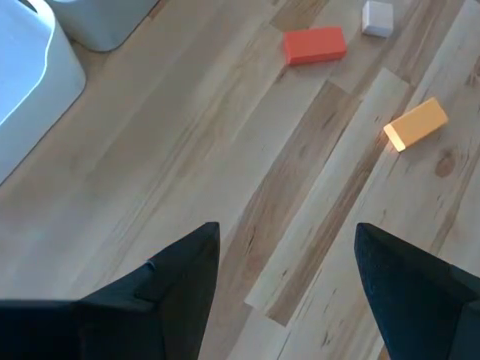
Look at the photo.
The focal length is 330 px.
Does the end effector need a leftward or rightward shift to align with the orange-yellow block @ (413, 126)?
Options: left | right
right
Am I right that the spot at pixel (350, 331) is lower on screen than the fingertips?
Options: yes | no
yes
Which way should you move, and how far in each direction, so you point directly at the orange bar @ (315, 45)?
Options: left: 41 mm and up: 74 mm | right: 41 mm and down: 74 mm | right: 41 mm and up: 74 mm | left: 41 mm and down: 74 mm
right: 41 mm and up: 74 mm
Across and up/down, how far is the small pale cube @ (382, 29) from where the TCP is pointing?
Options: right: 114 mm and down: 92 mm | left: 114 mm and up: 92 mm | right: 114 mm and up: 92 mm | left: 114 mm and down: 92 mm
right: 114 mm and up: 92 mm
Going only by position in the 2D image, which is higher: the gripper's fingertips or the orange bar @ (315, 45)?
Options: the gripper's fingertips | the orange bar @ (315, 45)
the orange bar @ (315, 45)
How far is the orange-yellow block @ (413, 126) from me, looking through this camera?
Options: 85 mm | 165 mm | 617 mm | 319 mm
319 mm
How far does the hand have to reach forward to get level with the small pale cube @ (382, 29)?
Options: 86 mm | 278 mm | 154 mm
278 mm
